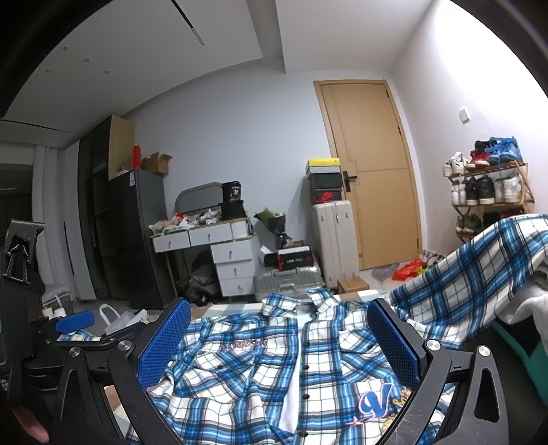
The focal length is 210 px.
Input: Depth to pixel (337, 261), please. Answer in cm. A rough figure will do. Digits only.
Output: 151
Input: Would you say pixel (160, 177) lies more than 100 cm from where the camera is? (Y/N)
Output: Y
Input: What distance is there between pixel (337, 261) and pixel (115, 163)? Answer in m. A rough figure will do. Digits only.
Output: 2.50
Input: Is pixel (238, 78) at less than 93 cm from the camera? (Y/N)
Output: N
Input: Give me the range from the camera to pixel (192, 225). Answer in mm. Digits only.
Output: 1686
